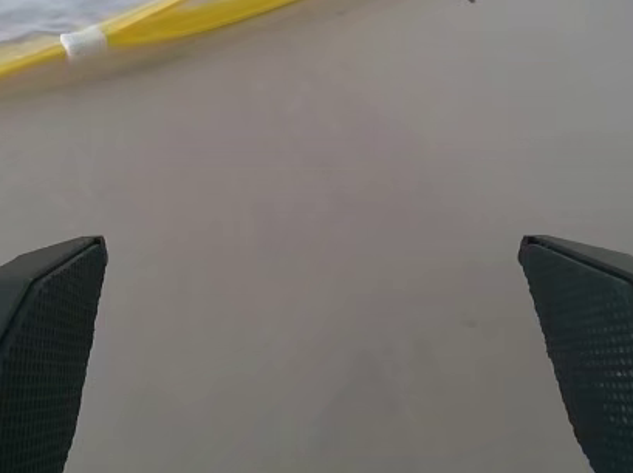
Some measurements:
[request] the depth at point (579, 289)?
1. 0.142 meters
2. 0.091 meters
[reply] 2
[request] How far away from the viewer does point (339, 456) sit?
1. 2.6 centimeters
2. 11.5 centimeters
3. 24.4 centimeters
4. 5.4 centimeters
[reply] 2
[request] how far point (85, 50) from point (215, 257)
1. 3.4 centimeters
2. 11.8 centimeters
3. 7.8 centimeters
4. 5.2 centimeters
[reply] 3
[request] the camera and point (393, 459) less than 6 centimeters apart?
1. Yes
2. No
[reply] 2
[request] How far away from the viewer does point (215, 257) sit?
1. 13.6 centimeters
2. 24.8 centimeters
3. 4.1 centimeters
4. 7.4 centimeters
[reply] 1
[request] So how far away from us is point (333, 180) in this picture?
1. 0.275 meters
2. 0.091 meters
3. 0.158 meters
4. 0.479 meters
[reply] 3
